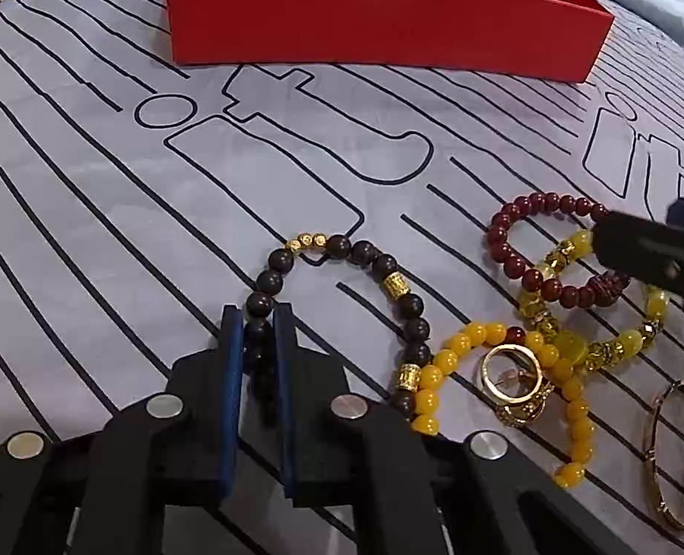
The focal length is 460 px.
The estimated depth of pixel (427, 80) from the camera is 20.5 cm.
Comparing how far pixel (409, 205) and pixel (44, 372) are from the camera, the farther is pixel (409, 205).
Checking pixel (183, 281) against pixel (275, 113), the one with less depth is pixel (183, 281).
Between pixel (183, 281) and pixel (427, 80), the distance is 15.1 cm.
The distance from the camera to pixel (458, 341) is 13.6 cm.
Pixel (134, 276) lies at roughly 12.9 cm from the camera.
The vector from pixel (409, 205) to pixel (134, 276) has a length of 9.7 cm.
